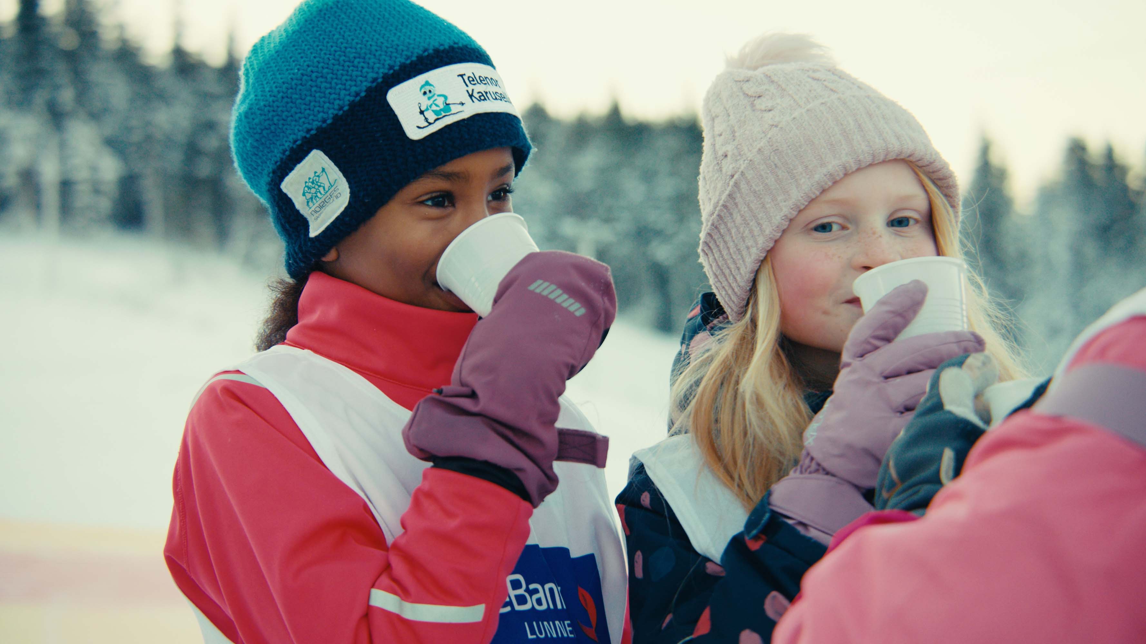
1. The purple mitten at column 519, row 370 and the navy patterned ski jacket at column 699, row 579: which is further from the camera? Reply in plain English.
Between the navy patterned ski jacket at column 699, row 579 and the purple mitten at column 519, row 370, the one that lies farther from the camera is the navy patterned ski jacket.
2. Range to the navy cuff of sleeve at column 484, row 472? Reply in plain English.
In camera coordinates, the navy cuff of sleeve at column 484, row 472 has a depth of 60.3 cm.
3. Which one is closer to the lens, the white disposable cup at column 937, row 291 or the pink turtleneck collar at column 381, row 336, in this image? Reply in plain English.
Comparing the white disposable cup at column 937, row 291 with the pink turtleneck collar at column 381, row 336, the nearer to the camera is the white disposable cup.
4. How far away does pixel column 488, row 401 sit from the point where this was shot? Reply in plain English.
Pixel column 488, row 401 has a depth from the camera of 60.5 cm.
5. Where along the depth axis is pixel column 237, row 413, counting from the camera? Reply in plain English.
Pixel column 237, row 413 is at a depth of 66.9 cm.
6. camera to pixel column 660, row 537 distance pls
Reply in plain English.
The range from the camera to pixel column 660, row 537 is 77.2 cm.
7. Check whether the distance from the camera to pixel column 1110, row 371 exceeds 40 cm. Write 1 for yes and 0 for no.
0
